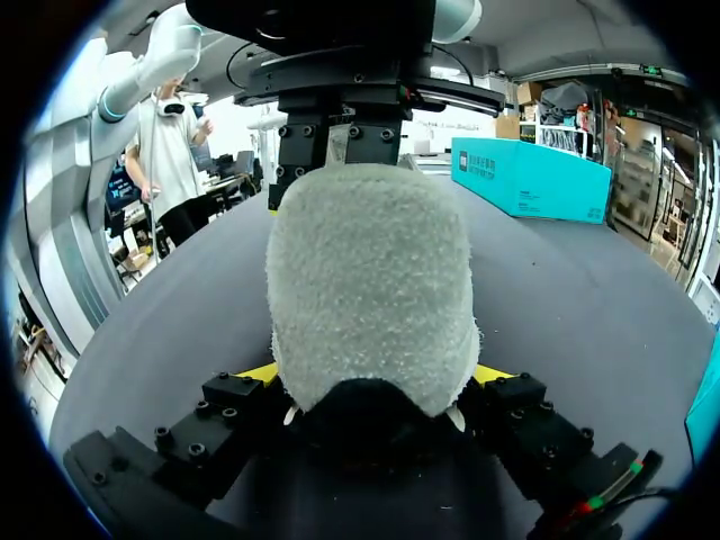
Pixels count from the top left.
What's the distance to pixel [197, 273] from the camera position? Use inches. 10 inches.
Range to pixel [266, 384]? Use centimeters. 8 centimeters.
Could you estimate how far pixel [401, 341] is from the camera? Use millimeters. 60 millimeters.
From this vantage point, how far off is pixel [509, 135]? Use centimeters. 202 centimeters.
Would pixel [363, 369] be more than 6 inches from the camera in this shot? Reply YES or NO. NO.
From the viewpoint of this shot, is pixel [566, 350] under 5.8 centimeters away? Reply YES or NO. NO.
